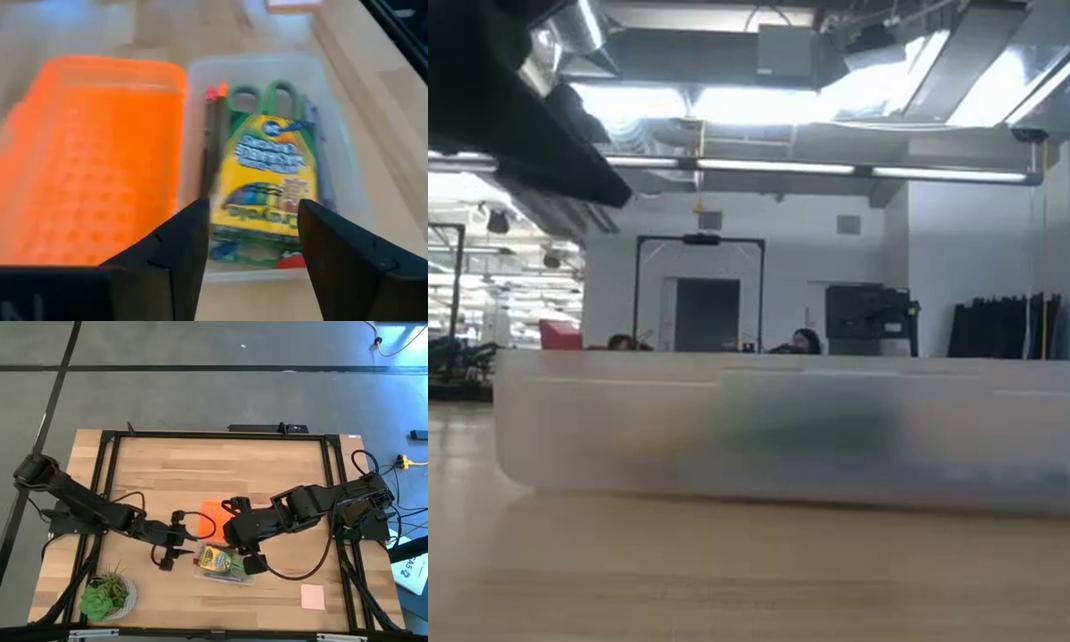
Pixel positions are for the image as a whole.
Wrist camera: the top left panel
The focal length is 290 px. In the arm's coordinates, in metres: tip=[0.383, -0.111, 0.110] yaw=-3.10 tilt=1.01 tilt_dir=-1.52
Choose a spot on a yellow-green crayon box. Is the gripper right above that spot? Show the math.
Yellow-green crayon box: at (264, 182)
Spot straight below the gripper: (245, 292)
Error right in the image ~ 0.015 m
Error up in the image ~ 0.064 m
Image right, in the arm's axes = (cos(yaw), sin(yaw)) = (cos(-3.10), sin(-3.10)) = (-0.999, -0.042)
Image up, in the arm's axes = (-sin(yaw), cos(yaw)) = (0.042, -0.999)
Move = error right * image right + error up * image up = 0.015 * (-0.999, -0.042) + 0.064 * (0.042, -0.999) = (-0.012, -0.065) m
Goal = tip + move = (0.383, -0.111) + (-0.012, -0.065) = (0.371, -0.176) m
Length of the move = sqrt((-0.012)**2 + (-0.065)**2) = 0.066 m
Lined up (within 0.02 m)? 0.066 >= 0.02, so no
